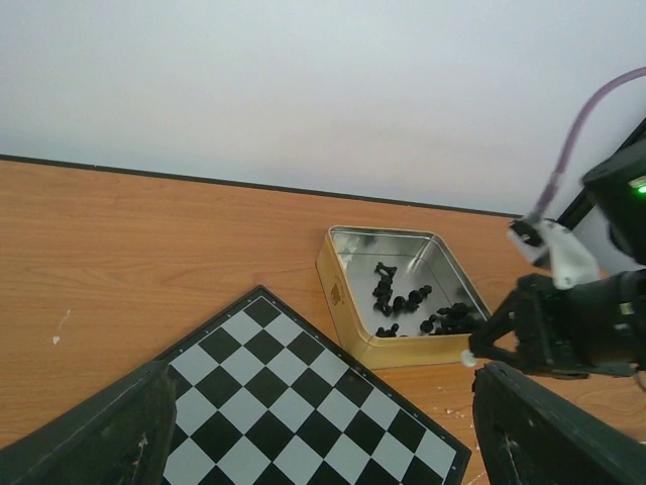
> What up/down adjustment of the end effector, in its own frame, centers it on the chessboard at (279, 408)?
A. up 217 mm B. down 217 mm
B.
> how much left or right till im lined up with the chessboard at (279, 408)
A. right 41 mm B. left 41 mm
B.
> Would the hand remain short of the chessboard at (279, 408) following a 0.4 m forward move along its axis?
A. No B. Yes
A.
